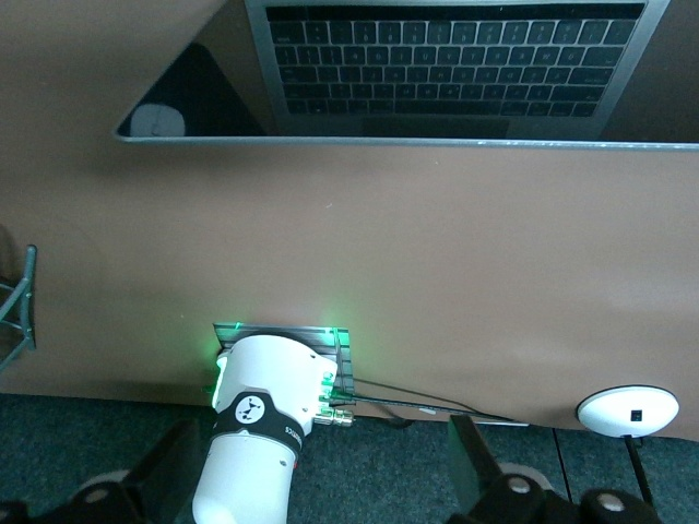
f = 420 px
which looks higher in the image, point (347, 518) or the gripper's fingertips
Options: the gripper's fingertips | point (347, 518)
the gripper's fingertips
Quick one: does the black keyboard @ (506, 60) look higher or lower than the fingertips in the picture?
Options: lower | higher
higher
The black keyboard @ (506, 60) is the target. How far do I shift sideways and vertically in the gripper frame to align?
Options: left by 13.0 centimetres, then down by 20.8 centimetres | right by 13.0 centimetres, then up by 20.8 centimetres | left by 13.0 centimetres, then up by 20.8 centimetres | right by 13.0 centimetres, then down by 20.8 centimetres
right by 13.0 centimetres, then up by 20.8 centimetres
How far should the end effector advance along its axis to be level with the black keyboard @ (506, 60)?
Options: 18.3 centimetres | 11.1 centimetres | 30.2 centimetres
18.3 centimetres
